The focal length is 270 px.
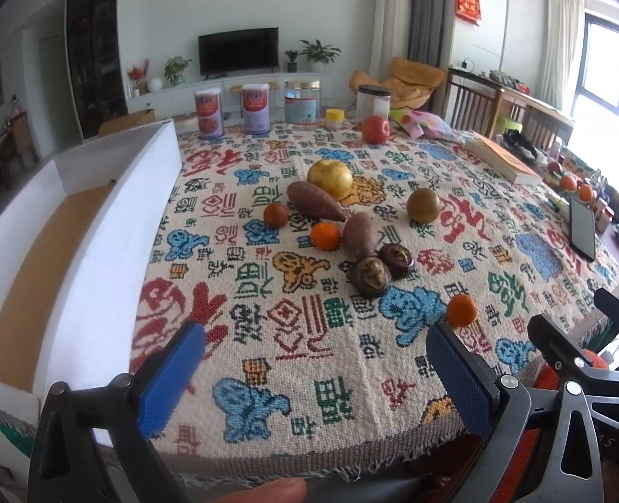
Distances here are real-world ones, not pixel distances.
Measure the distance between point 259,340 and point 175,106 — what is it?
3.111m

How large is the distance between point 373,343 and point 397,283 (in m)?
0.079

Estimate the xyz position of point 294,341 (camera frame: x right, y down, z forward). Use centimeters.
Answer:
(-1.4, 8.0, 22.7)

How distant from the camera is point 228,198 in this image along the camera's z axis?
0.389 m

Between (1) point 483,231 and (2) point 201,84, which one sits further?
(2) point 201,84

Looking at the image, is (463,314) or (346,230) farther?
(346,230)

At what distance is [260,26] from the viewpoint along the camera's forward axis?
2075 millimetres

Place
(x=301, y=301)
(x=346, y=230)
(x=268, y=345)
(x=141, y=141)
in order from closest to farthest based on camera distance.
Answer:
(x=268, y=345)
(x=301, y=301)
(x=346, y=230)
(x=141, y=141)

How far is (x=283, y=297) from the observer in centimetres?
26.3

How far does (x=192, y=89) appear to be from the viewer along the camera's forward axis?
2.319 metres

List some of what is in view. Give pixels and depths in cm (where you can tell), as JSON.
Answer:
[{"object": "white open box", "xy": [80, 238]}, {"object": "yellow pear", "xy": [329, 174], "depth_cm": 34.7}, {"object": "brown-green pear", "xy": [423, 205], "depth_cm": 33.0}, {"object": "red apple", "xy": [376, 128], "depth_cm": 52.5}, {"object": "patterned tablecloth", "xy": [274, 350], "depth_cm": 22.0}]

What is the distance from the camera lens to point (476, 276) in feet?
0.925

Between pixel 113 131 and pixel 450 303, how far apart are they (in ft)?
10.739

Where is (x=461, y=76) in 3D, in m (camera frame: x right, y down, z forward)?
(1.373, -1.578, 1.735)

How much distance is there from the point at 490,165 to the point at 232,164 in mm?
616

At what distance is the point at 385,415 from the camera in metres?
0.175

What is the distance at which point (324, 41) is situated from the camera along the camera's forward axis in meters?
2.286

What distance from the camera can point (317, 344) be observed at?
8.85 inches
